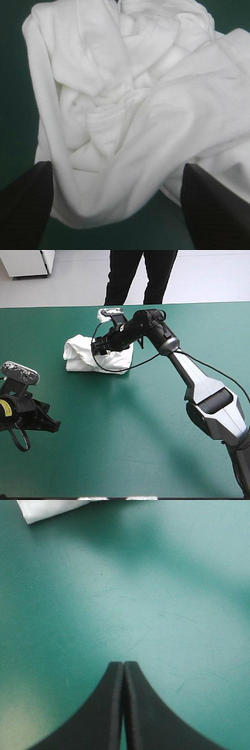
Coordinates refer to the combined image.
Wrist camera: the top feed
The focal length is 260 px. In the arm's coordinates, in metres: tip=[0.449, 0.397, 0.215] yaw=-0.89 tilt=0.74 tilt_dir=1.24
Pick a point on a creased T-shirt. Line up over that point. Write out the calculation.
Creased T-shirt: pixel (125, 98)
Where the gripper would land: (123, 180)
Offset right in the image ≈ -0.006 m
Offset up in the image ≈ 0.048 m
Image right, in the arm's axes = (cos(yaw), sin(yaw)) = (cos(-0.89), sin(-0.89)) = (0.629, -0.777)
Image up, in the arm's axes = (-sin(yaw), cos(yaw)) = (0.777, 0.629)
Move = offset right · image right + offset up · image up = -0.006 · (0.629, -0.777) + 0.048 · (0.777, 0.629) = (0.034, 0.035) m
Target = tip + move = (0.449, 0.397) + (0.034, 0.035) = (0.483, 0.432) m
Distance to move = √(0.034² + 0.035²) = 0.049 m
Already lined up (within 0.02 m)? 0.049 ≥ 0.02, so no
